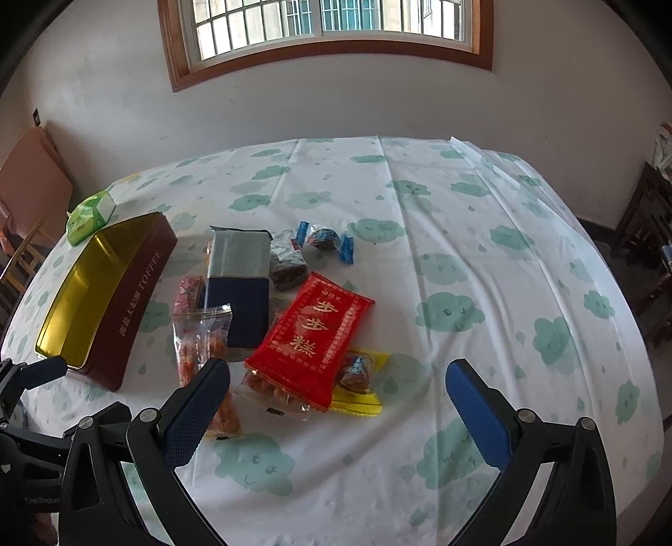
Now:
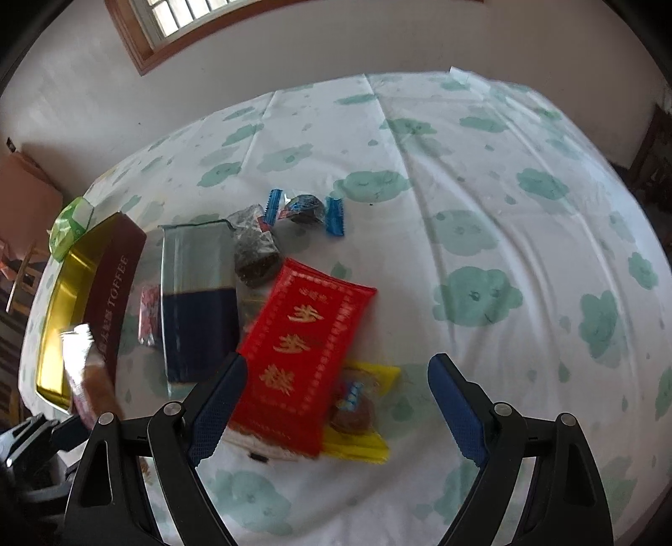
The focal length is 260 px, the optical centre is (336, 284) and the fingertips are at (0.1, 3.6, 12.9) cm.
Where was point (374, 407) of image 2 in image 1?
[371, 376]
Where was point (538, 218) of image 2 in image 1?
[503, 263]
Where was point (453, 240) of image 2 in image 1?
[434, 274]
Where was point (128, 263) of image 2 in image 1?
[160, 258]
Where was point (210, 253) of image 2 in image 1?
[253, 253]
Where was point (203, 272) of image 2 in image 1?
[247, 266]
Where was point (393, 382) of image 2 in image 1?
[384, 363]
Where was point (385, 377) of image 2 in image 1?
[379, 359]
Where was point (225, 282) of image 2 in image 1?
[265, 276]
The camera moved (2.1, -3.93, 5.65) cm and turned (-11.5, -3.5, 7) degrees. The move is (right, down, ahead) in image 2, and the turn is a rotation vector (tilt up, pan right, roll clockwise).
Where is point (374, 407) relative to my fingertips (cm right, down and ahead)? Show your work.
In image 1: (371, 376)
Lens distortion: small
Without the rotation = (371, 376) rotated by (11.5, 3.5, -7) degrees = (393, 316)
Disparity in y = 316 − 407 = -91 px
Pixels from centre = 316 − 284 = 32 px
Depth = (focal length × move down − pixels from centre × move ahead) ÷ disparity = (260 × (-3.93) − 32 × 5.65) ÷ (-91) = (-1021.8 − 180.8) ÷ (-91) = -1202.6 ÷ (-91) = 13.2 cm
Right of the camera ≈ 2.1 cm
Down from the camera ≈ 6.8 cm
Offset = (right, down, depth) − fingertips = (2.1, 6.8, 13.2) − (0.1, 3.6, 12.9) = (2.0, 3.2, 0.3) cm
If I closed now, would that point be between the fingertips? no
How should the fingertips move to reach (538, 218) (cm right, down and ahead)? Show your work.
In image 1: (503, 263)
Lens distortion: too large to triangulate
Depth ≈ 17.1 cm
Right of the camera ≈ 17.7 cm
Down from the camera ≈ -5.8 cm
Offset = (right, down, depth) − fingertips = (17.7, -5.8, 17.1) − (0.1, 3.6, 12.9) = (17.6, -9.4, 4.2) cm
If I closed now, would that point be between the fingertips? no
